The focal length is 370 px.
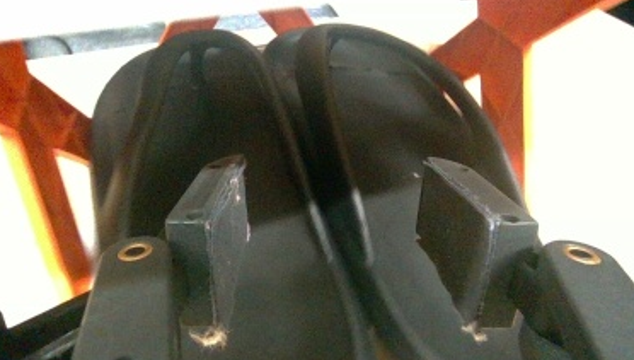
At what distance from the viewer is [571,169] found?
0.851 ft

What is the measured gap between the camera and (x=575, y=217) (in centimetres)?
23.2

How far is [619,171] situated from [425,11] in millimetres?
246

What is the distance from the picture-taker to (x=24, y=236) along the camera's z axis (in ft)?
0.66

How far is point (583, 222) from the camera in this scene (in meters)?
0.23

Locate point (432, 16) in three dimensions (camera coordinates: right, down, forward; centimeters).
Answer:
(12.3, -17.5, 39.8)

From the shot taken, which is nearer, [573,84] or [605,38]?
[573,84]

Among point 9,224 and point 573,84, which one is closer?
point 9,224

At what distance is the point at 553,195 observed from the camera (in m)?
0.24

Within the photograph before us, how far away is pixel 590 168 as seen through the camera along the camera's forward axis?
0.26 m

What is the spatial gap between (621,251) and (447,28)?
25.9 centimetres

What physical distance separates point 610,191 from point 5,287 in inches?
14.16

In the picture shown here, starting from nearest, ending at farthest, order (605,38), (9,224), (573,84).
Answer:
(9,224), (573,84), (605,38)

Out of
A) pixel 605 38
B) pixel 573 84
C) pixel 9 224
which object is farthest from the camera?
pixel 605 38

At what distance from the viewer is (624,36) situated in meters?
0.39

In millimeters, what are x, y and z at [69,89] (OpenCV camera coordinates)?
(-196, -72, 281)

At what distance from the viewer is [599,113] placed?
0.30 m

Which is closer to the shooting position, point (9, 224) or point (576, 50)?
point (9, 224)

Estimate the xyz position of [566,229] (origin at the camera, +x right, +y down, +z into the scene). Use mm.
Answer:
(148, 29, 226)

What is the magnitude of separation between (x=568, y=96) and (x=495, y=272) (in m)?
0.31

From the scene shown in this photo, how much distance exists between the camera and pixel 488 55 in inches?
8.83

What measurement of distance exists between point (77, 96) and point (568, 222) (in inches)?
13.88

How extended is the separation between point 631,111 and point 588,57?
0.08 m
